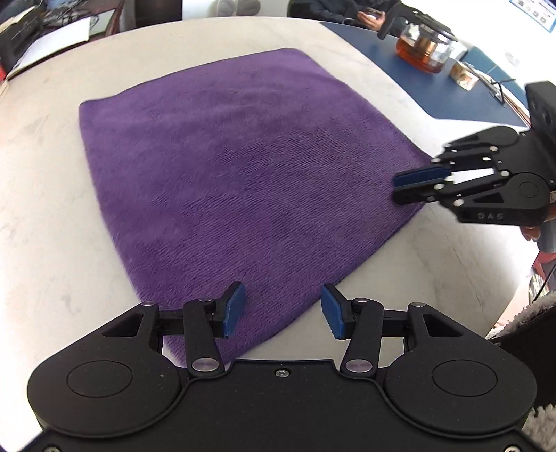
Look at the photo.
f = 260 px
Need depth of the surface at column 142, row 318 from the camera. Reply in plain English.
83 mm, roughly.

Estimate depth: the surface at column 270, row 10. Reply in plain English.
Roughly 1525 mm from the viewpoint.

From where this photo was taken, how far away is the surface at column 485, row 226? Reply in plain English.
Maybe 259 mm.

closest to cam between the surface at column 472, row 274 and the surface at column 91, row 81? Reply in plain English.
Should be the surface at column 472, row 274.

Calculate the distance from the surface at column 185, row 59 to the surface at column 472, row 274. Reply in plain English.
It's about 460 mm.

